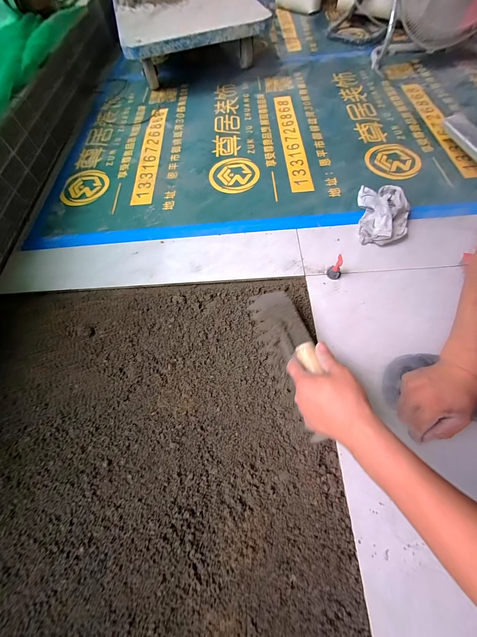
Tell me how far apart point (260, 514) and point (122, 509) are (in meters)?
0.234

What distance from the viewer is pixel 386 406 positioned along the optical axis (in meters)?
0.427

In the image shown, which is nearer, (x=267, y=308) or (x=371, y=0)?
(x=267, y=308)

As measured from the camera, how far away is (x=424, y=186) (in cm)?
65.8

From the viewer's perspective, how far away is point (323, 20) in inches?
46.97

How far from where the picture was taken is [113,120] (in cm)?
88.7

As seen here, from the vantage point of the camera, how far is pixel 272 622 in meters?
0.320

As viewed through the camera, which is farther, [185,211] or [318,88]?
[318,88]

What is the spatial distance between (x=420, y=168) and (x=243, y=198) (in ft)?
1.798

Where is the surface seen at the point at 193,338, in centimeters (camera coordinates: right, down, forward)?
(-9.9, 4.5, 50.7)

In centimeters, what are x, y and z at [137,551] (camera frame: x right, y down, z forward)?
(-16.0, 36.9, 36.2)

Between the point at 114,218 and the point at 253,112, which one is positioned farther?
the point at 253,112

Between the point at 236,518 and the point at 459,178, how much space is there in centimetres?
102.3

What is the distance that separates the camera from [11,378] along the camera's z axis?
493mm

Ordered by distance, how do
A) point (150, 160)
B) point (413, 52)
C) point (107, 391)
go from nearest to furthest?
point (107, 391) < point (150, 160) < point (413, 52)

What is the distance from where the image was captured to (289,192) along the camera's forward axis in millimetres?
685

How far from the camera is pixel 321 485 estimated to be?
1.253 ft

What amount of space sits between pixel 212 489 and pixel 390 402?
0.357m

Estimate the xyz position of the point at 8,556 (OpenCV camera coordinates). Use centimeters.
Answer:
(-37.4, 38.6, 37.1)

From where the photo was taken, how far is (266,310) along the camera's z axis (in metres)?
0.463

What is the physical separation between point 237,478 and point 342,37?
1873 millimetres

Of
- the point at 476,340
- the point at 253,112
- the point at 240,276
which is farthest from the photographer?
the point at 253,112

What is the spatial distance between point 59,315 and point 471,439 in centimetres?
89.8
